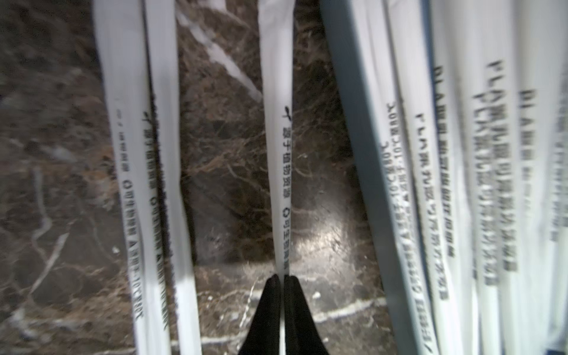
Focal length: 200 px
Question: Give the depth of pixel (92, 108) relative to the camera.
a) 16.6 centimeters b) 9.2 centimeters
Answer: b

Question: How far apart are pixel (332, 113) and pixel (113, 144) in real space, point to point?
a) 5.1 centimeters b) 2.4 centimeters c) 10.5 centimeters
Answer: c

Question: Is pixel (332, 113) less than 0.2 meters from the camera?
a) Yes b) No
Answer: a

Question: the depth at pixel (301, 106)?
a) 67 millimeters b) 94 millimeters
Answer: b

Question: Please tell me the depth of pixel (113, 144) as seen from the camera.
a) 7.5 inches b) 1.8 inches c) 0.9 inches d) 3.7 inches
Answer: d

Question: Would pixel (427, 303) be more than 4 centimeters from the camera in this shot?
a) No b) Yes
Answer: b

